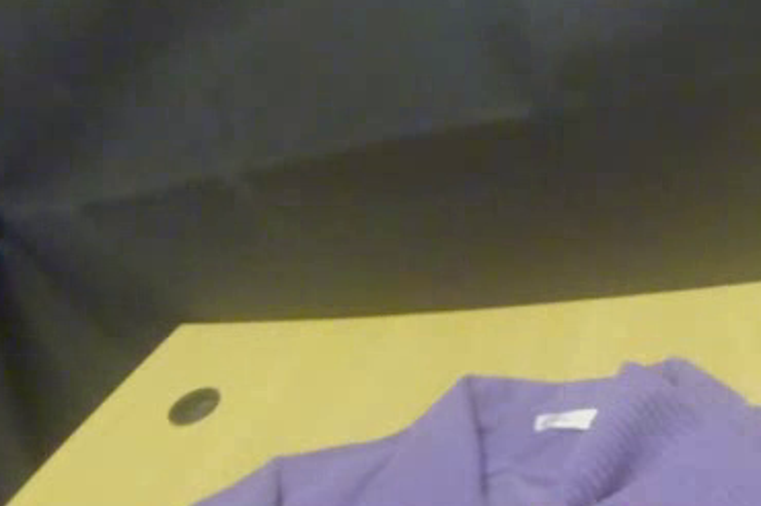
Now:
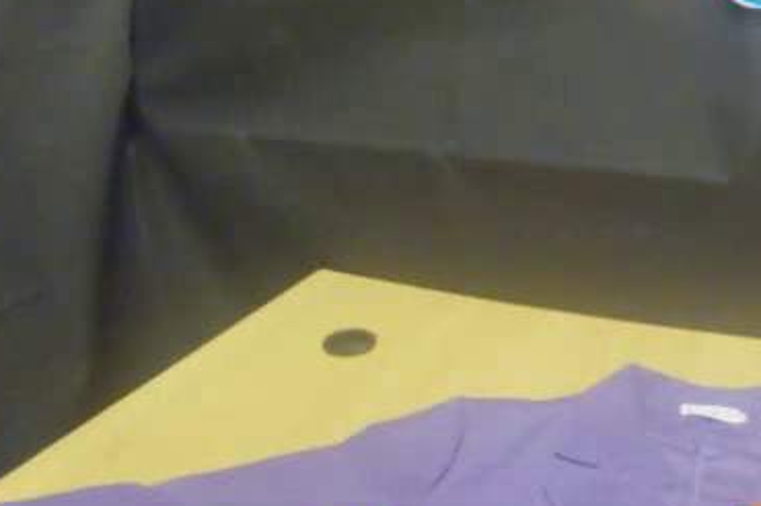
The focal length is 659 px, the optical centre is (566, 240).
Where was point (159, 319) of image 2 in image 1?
[82, 408]
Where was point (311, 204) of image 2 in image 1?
[152, 258]
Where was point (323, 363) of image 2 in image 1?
[169, 436]
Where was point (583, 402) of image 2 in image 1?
[413, 436]
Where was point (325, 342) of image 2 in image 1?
[172, 412]
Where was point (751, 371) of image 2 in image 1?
[635, 345]
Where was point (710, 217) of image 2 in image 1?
[534, 162]
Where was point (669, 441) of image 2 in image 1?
[521, 470]
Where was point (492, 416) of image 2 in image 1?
[321, 470]
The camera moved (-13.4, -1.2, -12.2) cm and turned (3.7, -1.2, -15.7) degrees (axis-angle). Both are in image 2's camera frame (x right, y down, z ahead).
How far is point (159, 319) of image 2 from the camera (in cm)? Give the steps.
In image 1: (82, 408)
Lens distortion: too large to triangulate
Depth by eye ≈ 91.6 cm
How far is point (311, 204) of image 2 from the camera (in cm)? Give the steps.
In image 1: (152, 258)
Lens distortion: too large to triangulate
Depth by eye ≈ 75.6 cm
